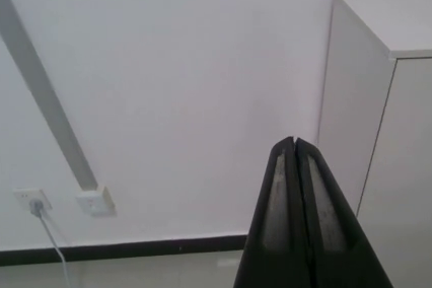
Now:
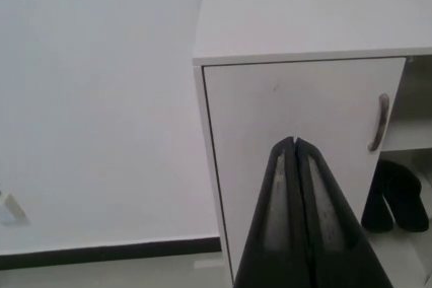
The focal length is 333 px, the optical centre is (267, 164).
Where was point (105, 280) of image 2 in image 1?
[186, 272]
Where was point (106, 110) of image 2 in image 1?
[216, 104]
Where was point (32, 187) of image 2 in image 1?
[130, 179]
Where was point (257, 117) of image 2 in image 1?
[428, 109]
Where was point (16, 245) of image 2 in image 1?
[102, 237]
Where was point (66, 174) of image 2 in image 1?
[164, 167]
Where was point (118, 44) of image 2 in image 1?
[240, 39]
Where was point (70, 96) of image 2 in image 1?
[184, 91]
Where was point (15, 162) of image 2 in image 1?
[119, 155]
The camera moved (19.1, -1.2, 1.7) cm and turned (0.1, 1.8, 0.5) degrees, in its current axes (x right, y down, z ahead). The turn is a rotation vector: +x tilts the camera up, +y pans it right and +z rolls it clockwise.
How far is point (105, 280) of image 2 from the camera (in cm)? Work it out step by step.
Same point in image 1: (186, 272)
Lens distortion: small
With the camera's turn undone = (186, 272) rotated by (-0.1, -1.8, -0.5) degrees = (176, 274)
Parallax in x = 176 - 105 = 71 px
Pixels from centre = 176 - 267 = -91 px
Depth = (focal length × move right - pixels from centre × move ahead) / parallax = (333 × 19.1 - (-91) × 1.7) / 71 = (6360.3 - (-154.7)) / 71 = 6515 / 71 = 91.8 cm
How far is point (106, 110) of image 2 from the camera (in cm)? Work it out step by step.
Same point in image 1: (216, 104)
Lens distortion: small
With the camera's turn undone = (216, 104) rotated by (-0.1, -1.8, -0.5) degrees = (205, 105)
Parallax in x = 205 - 106 = 99 px
Pixels from centre = 205 - 267 = -62 px
Depth = (focal length × move right - pixels from centre × move ahead) / parallax = (333 × 19.1 - (-62) × 1.7) / 99 = (6360.3 - (-105.4)) / 99 = 6465.7 / 99 = 65.3 cm
